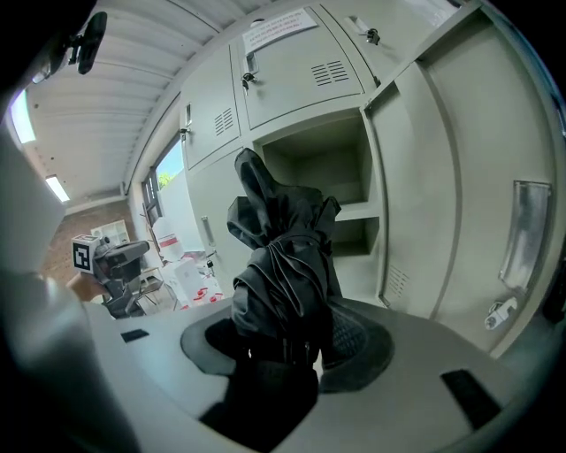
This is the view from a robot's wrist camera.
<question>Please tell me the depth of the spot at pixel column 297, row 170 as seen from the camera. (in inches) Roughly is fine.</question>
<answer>26 inches.</answer>
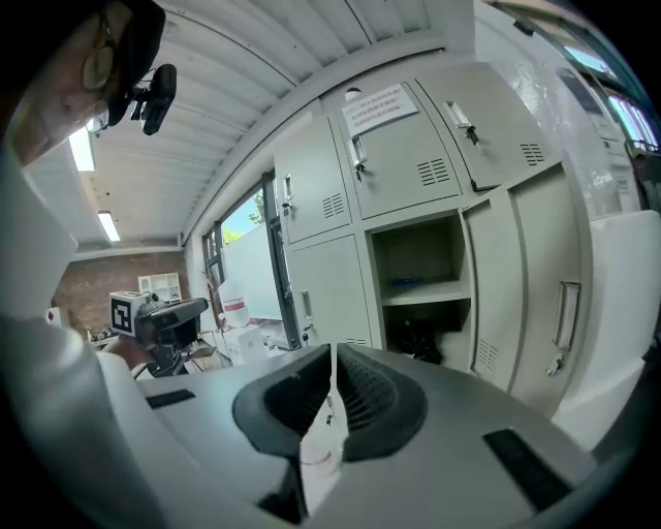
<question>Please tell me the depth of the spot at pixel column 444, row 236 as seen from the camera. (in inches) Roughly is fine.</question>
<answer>25 inches.</answer>
